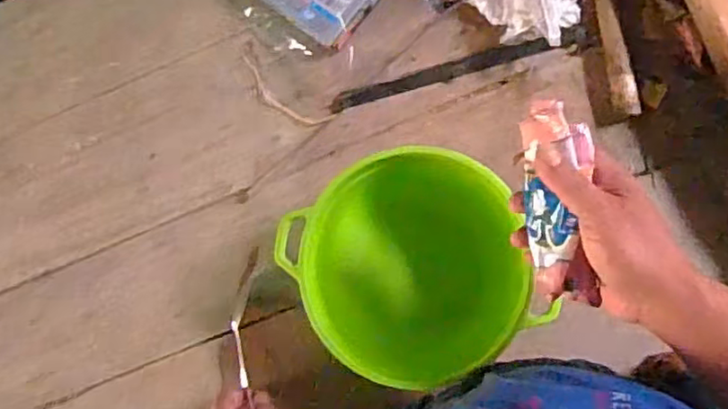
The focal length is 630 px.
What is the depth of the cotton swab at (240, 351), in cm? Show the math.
Opposite edges: (234, 319), (245, 390)
Real span ≈ 7.4 cm
Apparent span = sqrt((245 - 234)^2 + (390 - 319)^2) = 72 px
Depth = focal length * real span / apparent span = 630 * 7.4 / 72 = 64.8 cm
